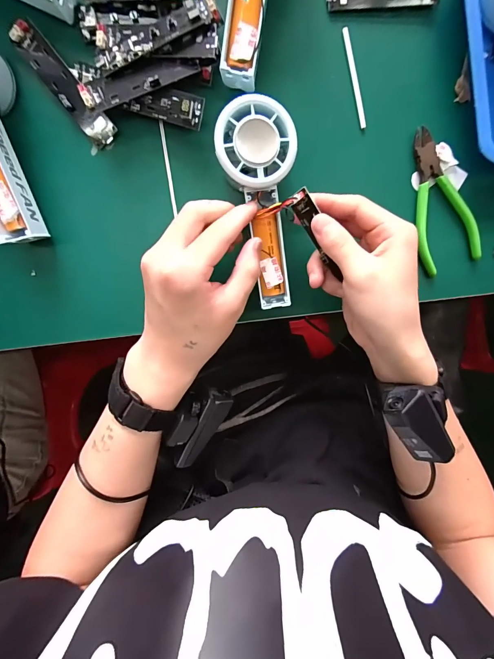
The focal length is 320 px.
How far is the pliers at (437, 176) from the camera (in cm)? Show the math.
Edges: (419, 127), (434, 276)
Actual size parallel to the image plane ≈ 13.7 cm
Apparent size = sqrt((434 - 419)^2 + (276 - 127)^2) = 150 px
Depth = focal length * actual size / apparent size = 320 * 13.7 / 150 = 29.2 cm
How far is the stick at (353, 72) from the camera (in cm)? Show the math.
Edges: (344, 27), (364, 130)
Actual size parallel to the image plane ≈ 8.9 cm
Apparent size = sqrt((364 - 344)^2 + (130 - 27)^2) = 105 px
Depth = focal length * actual size / apparent size = 320 * 8.9 / 105 = 27.1 cm
